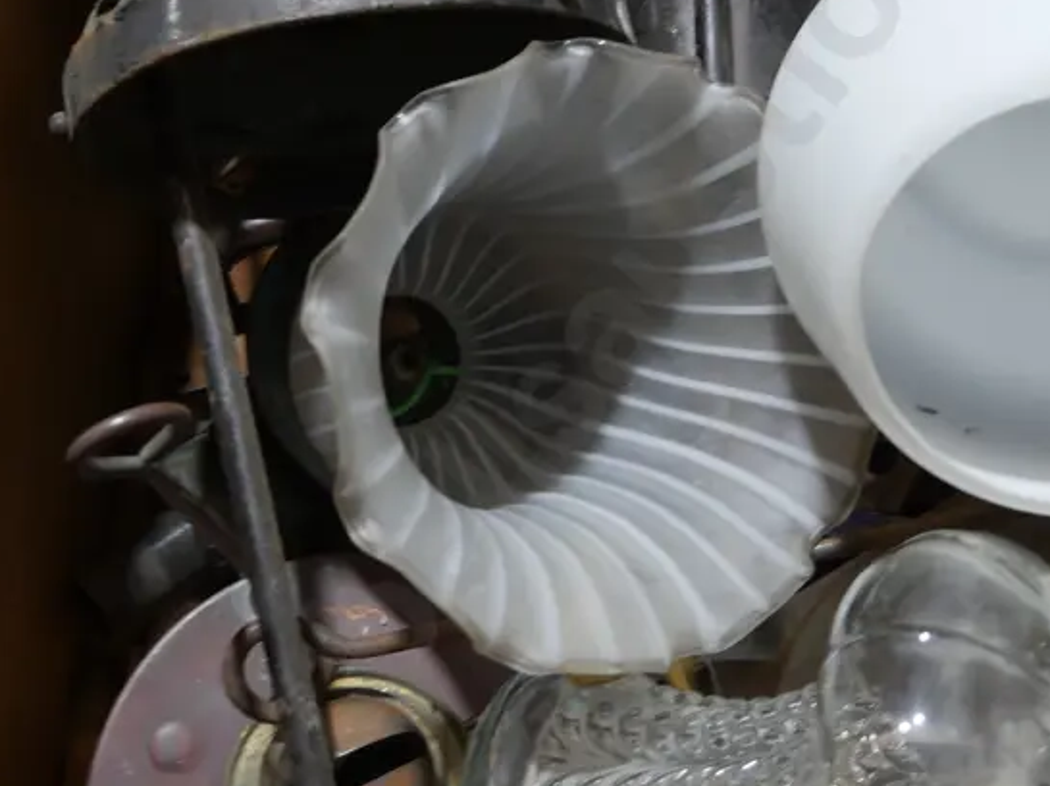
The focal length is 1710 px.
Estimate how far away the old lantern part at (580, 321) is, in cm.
49.0
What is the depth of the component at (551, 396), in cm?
49.0
